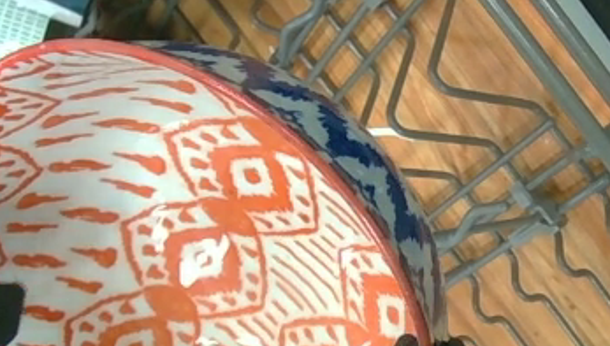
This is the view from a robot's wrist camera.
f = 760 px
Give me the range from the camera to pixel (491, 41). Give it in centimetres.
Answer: Around 29.7cm.
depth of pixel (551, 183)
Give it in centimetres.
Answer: Around 30.2cm.
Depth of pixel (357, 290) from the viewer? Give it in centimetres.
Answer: Around 18.3cm.
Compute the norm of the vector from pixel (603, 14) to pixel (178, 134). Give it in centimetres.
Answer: Around 16.5cm.
